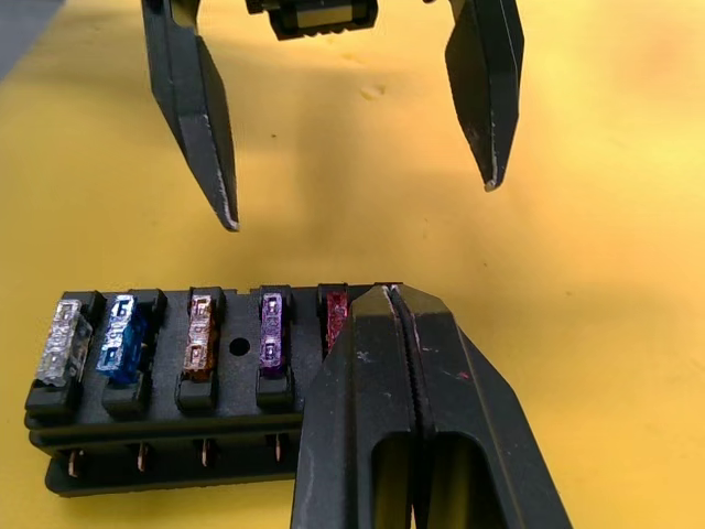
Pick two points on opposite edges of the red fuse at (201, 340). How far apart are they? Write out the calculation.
Actual size: about 2.2 cm
Edge pixels: (197, 380), (207, 295)
Size in pixels = sqrt((207 - 197)^2 + (380 - 295)^2) = 86 px
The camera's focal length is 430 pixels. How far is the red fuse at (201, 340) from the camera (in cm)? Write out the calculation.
Distance from the camera = focal length * actual size / size in pixels = 430 * 2.2 / 86 = 11.0 cm
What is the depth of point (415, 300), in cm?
8.7
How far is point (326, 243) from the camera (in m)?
0.157
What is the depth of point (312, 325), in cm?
11.7
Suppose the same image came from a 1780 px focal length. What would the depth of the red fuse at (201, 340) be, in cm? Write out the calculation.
Distance from the camera = focal length * actual size / size in pixels = 1780 * 2.2 / 86 = 45.5 cm
